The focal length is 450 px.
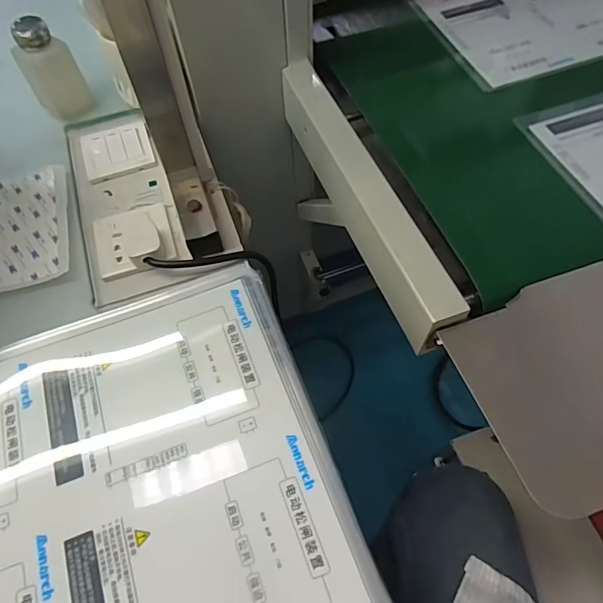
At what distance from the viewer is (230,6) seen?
73.5 centimetres

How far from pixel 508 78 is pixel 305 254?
1.607ft

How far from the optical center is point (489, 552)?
0.465 m

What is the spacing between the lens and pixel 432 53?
25.34 inches

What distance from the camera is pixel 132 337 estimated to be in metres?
0.578

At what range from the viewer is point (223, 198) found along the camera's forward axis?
0.550m

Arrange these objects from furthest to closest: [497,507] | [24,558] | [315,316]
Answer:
[315,316]
[497,507]
[24,558]

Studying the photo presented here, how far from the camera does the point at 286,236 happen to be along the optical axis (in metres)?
0.970

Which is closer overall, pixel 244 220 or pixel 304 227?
pixel 244 220

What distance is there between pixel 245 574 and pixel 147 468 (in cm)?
9.9

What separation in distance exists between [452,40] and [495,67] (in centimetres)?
8.0

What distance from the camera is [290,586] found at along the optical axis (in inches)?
10.87

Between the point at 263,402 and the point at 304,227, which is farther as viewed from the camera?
the point at 304,227

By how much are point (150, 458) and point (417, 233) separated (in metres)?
0.326

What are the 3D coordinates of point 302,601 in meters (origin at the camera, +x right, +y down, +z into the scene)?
(0.001, 0.187, 0.272)

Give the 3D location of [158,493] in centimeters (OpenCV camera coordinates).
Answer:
(-9.9, 13.3, 30.2)

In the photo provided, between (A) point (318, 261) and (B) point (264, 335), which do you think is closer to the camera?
(B) point (264, 335)

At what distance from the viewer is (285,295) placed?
3.326 ft

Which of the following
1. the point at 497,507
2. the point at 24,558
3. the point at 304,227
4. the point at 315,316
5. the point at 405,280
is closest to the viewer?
the point at 24,558

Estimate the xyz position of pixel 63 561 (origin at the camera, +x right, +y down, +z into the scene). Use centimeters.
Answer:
(-15.8, 17.2, 28.6)

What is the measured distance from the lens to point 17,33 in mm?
523

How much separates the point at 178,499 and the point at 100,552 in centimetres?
5.9
